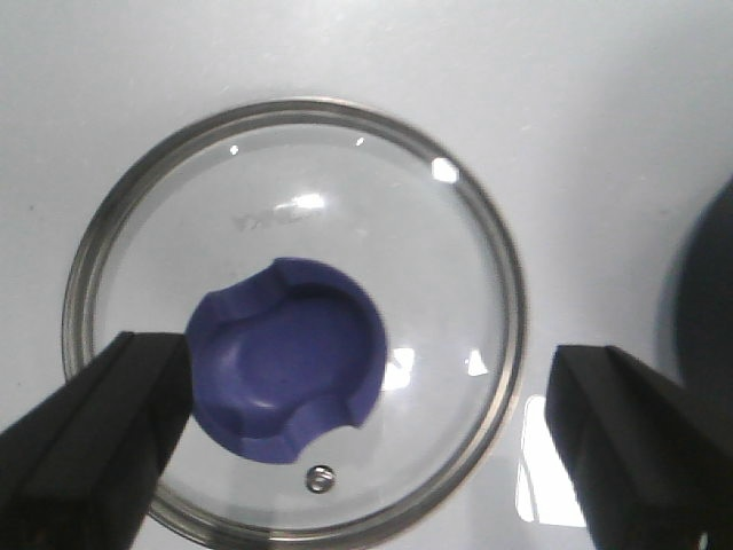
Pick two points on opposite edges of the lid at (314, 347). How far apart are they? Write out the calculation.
Real size ≈ 17.1 cm
Opposite edges: (182, 130), (418, 517)
Size in pixels = √((418 - 182)² + (517 - 130)²) = 453 px
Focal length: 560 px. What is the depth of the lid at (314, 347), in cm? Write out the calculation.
Depth = focal length × real size / size in pixels = 560 × 17.1 / 453 = 21.1 cm
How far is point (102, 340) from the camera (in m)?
0.22
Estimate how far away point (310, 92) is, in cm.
21.3
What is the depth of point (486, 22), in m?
0.21
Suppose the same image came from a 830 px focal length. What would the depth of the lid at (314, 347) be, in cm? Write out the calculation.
Depth = focal length × real size / size in pixels = 830 × 17.1 / 453 = 31.3 cm
